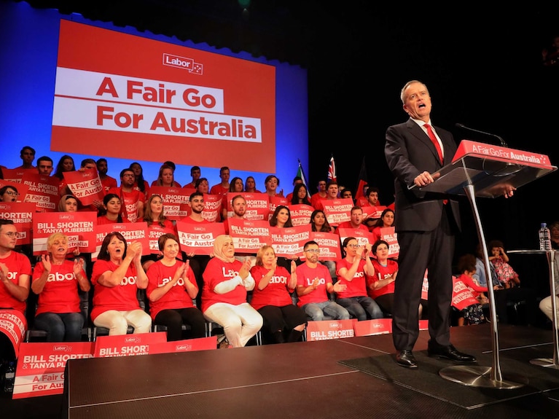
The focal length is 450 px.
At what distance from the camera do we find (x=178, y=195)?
5451 millimetres

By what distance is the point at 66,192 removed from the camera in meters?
4.67

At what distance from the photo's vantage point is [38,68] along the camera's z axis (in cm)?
669

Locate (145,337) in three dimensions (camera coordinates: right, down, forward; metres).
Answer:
(-0.93, 0.89, 3.10)

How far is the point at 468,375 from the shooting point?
189cm

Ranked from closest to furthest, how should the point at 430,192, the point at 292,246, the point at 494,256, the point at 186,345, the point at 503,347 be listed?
1. the point at 430,192
2. the point at 503,347
3. the point at 186,345
4. the point at 292,246
5. the point at 494,256

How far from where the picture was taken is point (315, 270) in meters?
4.49

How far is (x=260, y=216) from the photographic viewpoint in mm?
5338

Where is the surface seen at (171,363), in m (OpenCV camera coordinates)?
(-0.55, 0.78, 2.26)

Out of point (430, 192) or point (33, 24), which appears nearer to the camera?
point (430, 192)

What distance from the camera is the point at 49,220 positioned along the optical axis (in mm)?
3767

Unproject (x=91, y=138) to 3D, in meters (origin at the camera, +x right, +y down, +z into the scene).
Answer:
(-2.70, -1.03, 6.41)

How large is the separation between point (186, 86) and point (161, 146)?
1.05 m

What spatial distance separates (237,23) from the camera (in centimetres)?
795

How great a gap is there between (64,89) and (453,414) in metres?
6.48

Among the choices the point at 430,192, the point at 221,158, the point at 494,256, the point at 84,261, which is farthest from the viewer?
the point at 221,158

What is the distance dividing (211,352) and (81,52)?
5.58 metres

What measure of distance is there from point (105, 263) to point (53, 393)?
1.09m

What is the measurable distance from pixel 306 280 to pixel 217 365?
2.28 metres

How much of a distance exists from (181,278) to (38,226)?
49.5 inches

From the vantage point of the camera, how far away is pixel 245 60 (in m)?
7.68

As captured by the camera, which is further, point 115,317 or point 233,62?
point 233,62

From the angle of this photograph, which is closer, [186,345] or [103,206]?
[186,345]
